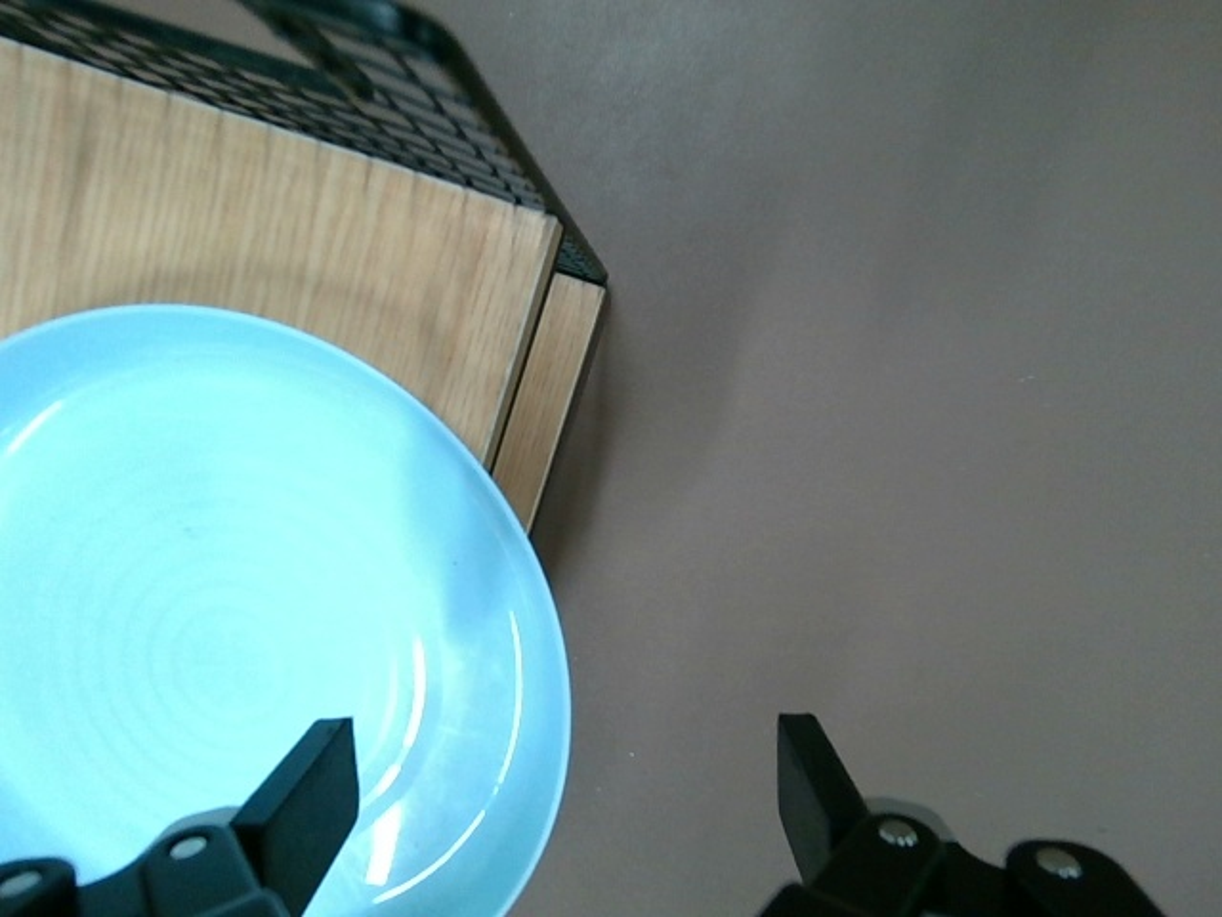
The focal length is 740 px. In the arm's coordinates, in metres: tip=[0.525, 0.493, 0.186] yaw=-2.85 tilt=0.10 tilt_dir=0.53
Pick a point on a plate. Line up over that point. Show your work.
Plate: at (252, 545)
Going straight down, the gripper lands at: (575, 704)
Gap right in the picture ≈ -0.083 m
Gap up in the picture ≈ 0.035 m
Picture right, in the arm's axes = (cos(yaw), sin(yaw)) = (cos(-2.85), sin(-2.85)) = (-0.958, -0.287)
Picture up, in the arm's axes = (-sin(yaw), cos(yaw)) = (0.287, -0.958)
Move = gap right * picture right + gap up * picture up = -0.083 * (-0.958, -0.287) + 0.035 * (0.287, -0.958) = (0.090, -0.010) m
Target = tip + move = (0.525, 0.493) + (0.090, -0.010) = (0.615, 0.483) m
Distance to move = sqrt(0.090^2 + (-0.010)^2) = 0.091 m
Lined up already (within 0.02 m)? 0.091 >= 0.02, so no
